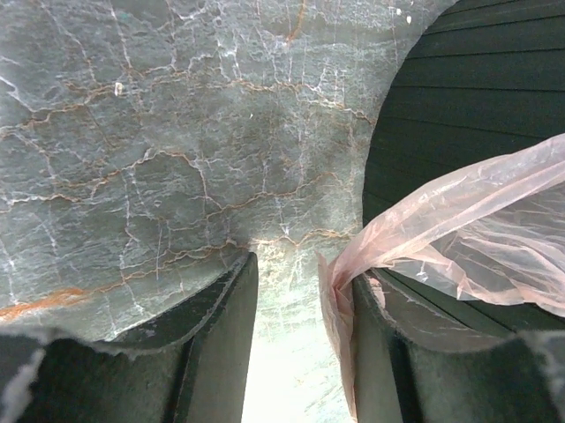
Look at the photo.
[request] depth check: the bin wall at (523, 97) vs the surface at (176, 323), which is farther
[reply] The bin wall at (523, 97) is further away.
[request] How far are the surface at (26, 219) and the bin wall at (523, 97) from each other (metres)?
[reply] My estimate is 0.151 m.
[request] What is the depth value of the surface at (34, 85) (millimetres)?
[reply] 99 mm, roughly.
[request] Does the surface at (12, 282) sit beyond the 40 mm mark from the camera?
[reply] yes
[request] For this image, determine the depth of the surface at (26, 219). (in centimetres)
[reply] Close to 10.7 cm.
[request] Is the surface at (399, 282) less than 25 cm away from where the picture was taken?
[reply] yes
